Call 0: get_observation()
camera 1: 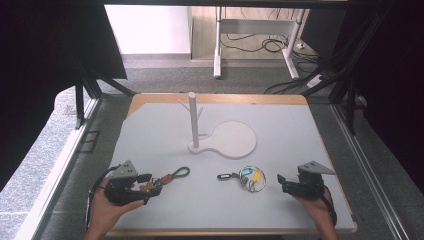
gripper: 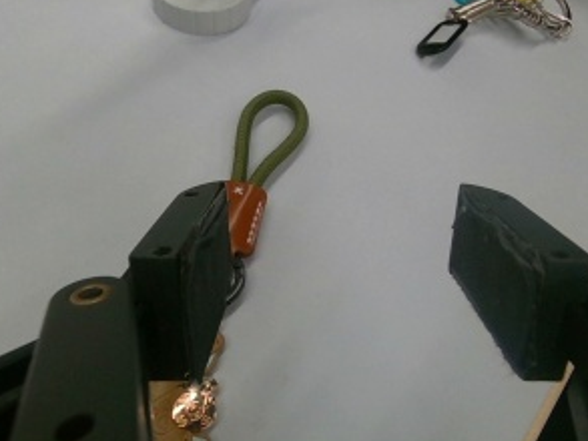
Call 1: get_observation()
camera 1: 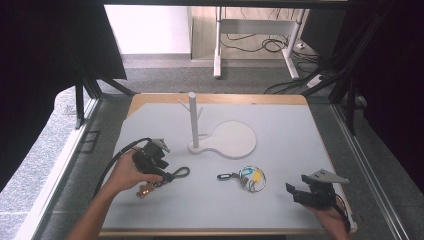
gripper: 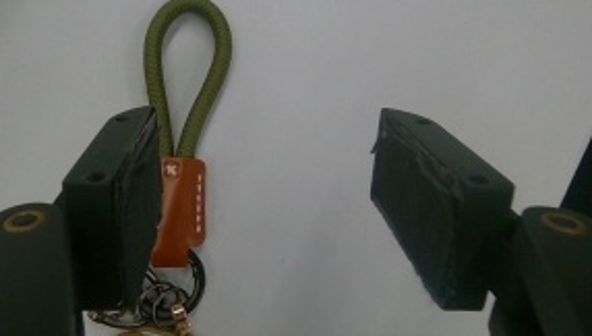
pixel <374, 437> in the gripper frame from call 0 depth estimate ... 17 cm
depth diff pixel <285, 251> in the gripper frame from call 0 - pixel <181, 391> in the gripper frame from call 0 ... 4 cm
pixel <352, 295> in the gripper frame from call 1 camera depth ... 19 cm
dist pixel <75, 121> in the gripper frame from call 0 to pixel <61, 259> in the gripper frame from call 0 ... 7 cm
